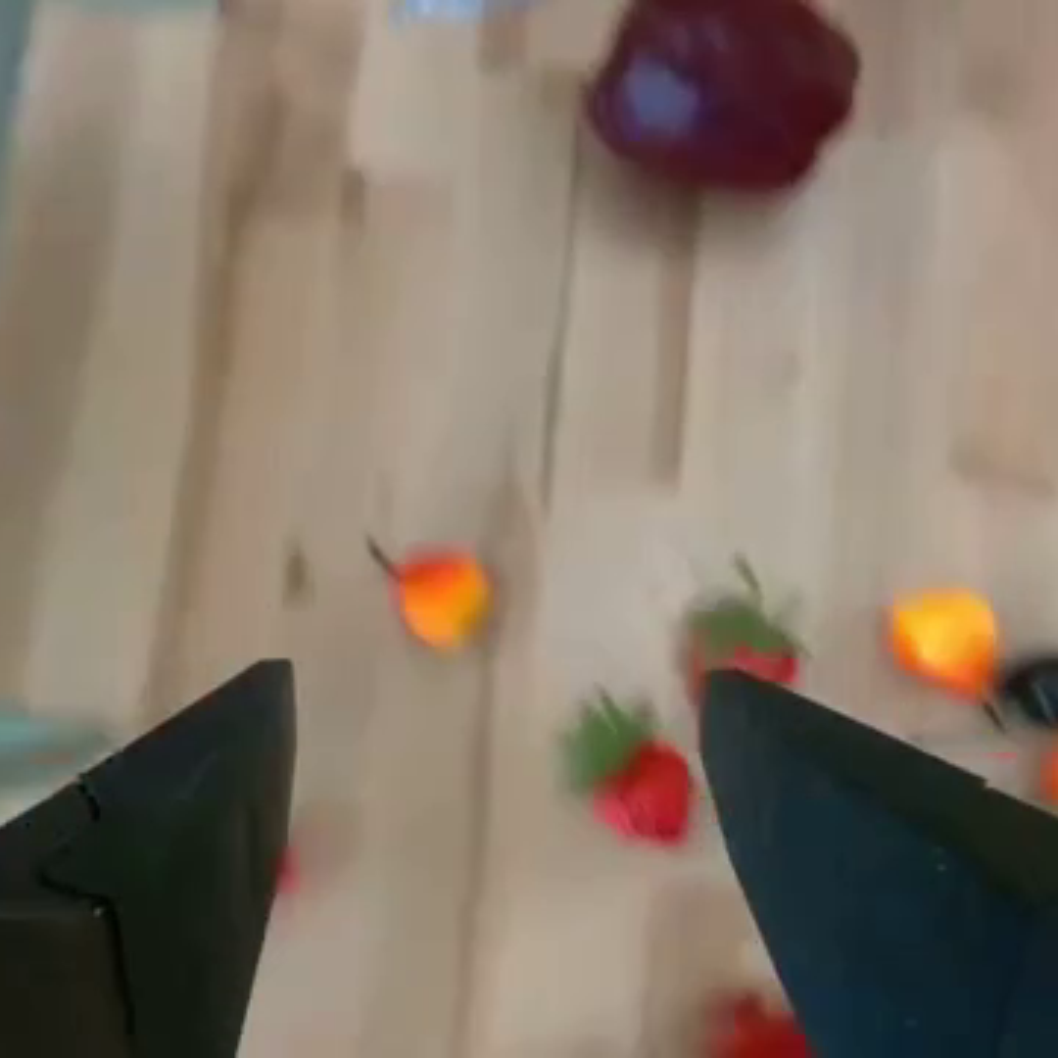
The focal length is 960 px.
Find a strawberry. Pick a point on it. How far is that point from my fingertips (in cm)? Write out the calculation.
Where the fingertips would meet: at (502, 704), depth ≈ 11.0 cm
Strawberry: at (630, 774), depth ≈ 29.3 cm
Ahead = object depth − fingertip depth = 29.3 − 11.0 = 18.3 cm
Right of the fingertips ≈ 5.6 cm
Down from the fingertips ≈ 5.4 cm
Straight-line distance = √(ahead² + right² + down²) = √(18.3² + 5.6² + 5.4²) = 19.9 cm
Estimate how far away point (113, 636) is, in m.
0.336
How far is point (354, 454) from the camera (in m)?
0.337
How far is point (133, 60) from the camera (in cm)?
37.3
